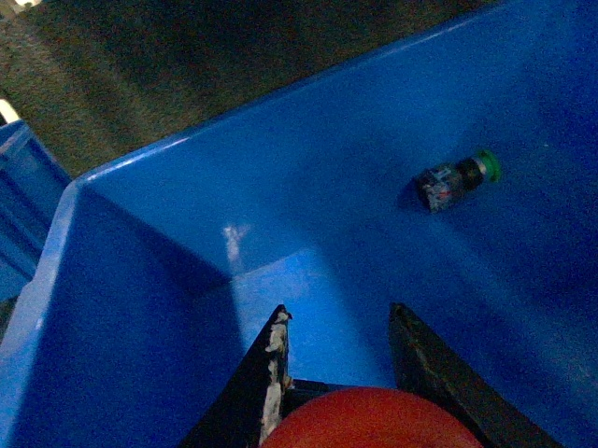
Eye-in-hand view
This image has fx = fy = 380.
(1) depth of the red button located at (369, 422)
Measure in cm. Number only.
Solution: 6.1
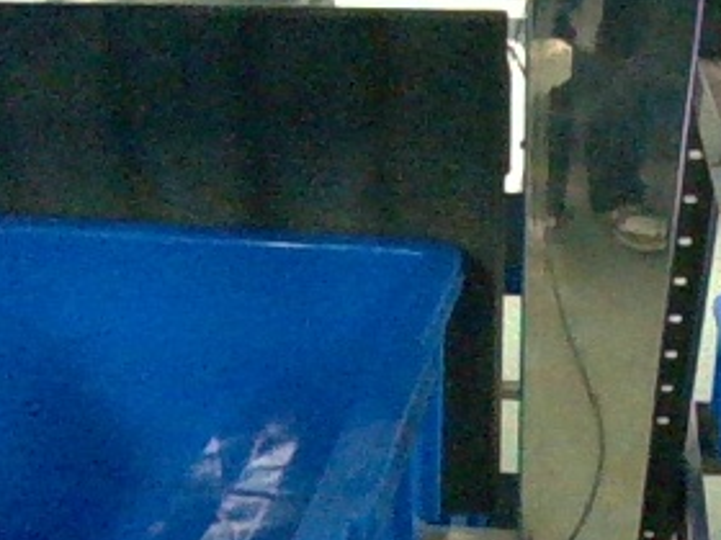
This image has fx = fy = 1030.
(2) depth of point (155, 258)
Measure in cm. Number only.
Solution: 57.8
